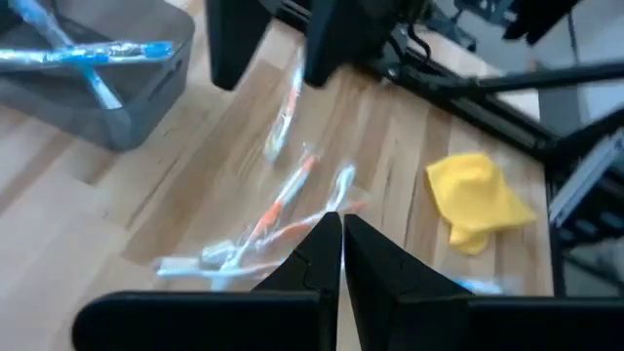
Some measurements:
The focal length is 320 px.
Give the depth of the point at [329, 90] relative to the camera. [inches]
17.2 inches
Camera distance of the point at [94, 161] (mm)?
297 millimeters
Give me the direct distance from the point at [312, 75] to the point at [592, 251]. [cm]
233.5 centimeters
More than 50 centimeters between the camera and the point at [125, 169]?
no
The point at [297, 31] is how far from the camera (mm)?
468 millimeters
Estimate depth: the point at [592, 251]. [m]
1.773 meters
